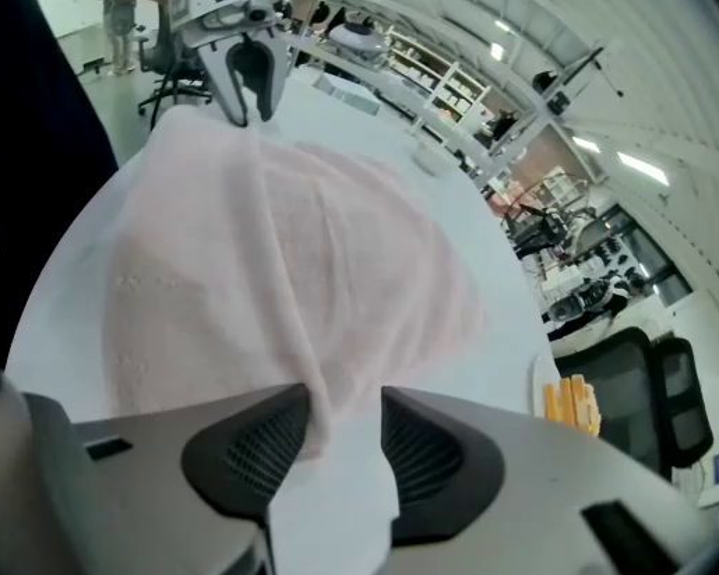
[request] Distance of the towel at (286, 253) from the lens?
[reply] That's 16.0 centimetres.
